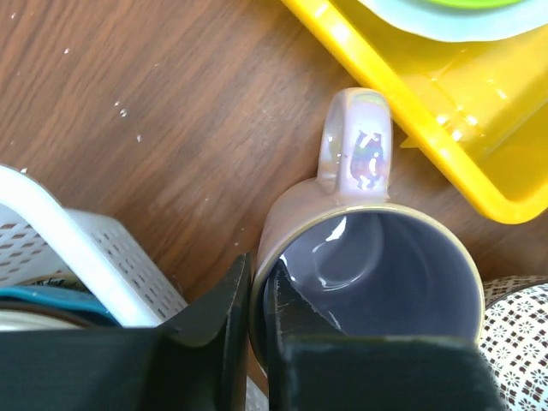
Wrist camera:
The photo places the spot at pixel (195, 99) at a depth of 22 centimeters.
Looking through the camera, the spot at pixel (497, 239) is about 23 centimeters away.
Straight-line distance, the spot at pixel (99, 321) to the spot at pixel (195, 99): 14 centimeters.
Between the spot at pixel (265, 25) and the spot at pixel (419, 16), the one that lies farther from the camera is the spot at pixel (265, 25).
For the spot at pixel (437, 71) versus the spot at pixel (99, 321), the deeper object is the spot at pixel (437, 71).
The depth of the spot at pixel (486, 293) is 19 centimeters.
